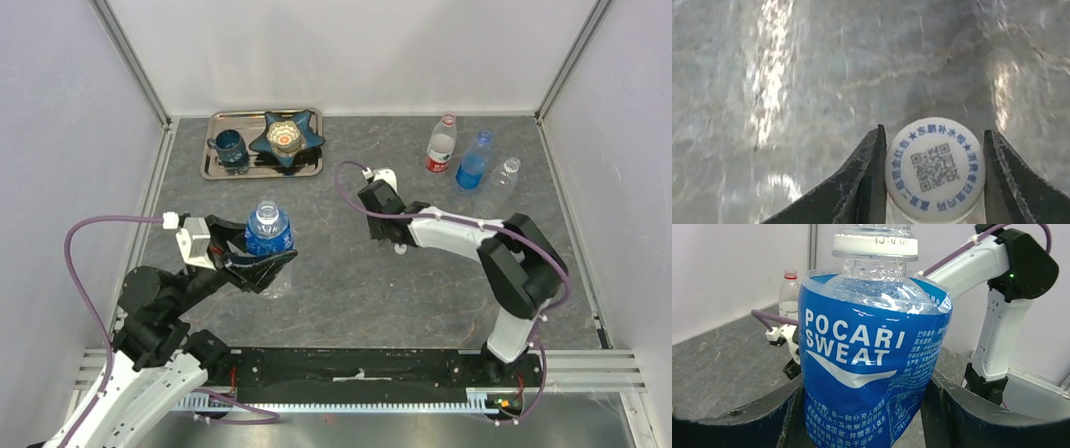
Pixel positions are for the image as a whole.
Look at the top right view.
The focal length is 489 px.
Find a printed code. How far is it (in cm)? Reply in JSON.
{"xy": [936, 171], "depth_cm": 12.2}
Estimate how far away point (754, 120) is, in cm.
17.5
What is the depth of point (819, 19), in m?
0.170
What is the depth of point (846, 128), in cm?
17.7
